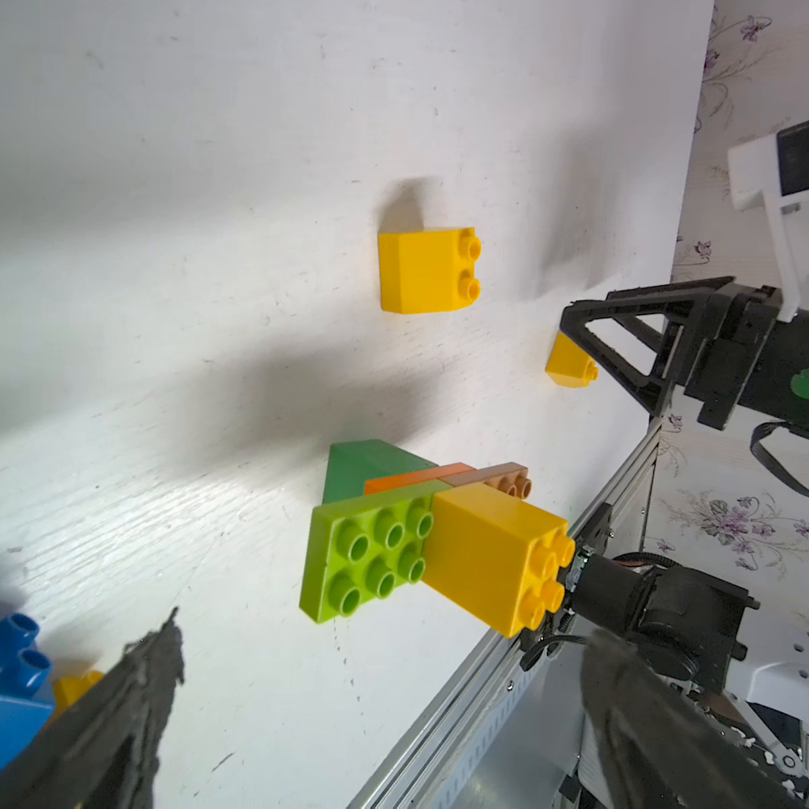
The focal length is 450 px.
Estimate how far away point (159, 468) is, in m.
0.149
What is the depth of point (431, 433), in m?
0.258
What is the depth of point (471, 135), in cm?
22.7
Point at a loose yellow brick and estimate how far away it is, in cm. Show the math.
Position in the image: (427, 271)
Edges: (379, 274), (474, 269)
Size in the image = √((474 − 379)² + (274 − 269)²) = 95 px
Real size ≈ 4.1 cm
Depth = focal length × real size ÷ size in the image = 450 × 4.1 ÷ 95 = 19.4 cm
